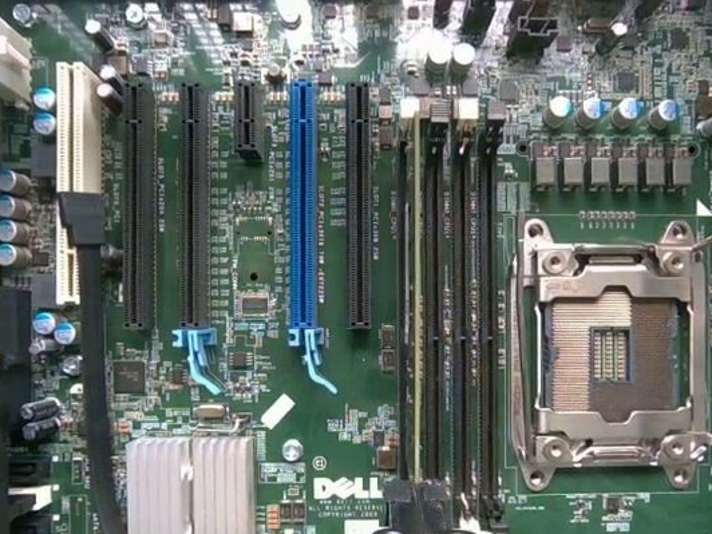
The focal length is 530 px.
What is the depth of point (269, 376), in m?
0.20
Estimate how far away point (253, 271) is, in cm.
20.0
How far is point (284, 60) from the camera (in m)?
0.20
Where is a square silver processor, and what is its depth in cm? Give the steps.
Location: (609, 384)
Edges: (608, 245), (612, 466)
Size in the image = √((612 - 608)² + (466 - 245)²) = 221 px
True size ≈ 8.3 cm
Depth = focal length × true size / size in the image = 530 × 8.3 / 221 = 19.9 cm
